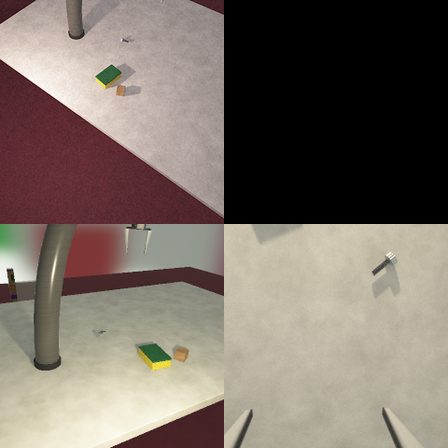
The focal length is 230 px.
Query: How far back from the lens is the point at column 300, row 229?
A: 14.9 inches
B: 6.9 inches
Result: A
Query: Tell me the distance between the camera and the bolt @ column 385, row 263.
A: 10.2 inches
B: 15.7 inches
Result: B
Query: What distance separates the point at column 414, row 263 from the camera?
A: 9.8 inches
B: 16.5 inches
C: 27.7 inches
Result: B
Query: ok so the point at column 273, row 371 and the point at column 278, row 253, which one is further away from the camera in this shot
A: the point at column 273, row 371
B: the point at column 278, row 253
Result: A
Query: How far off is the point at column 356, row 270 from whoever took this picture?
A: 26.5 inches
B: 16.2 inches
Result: B
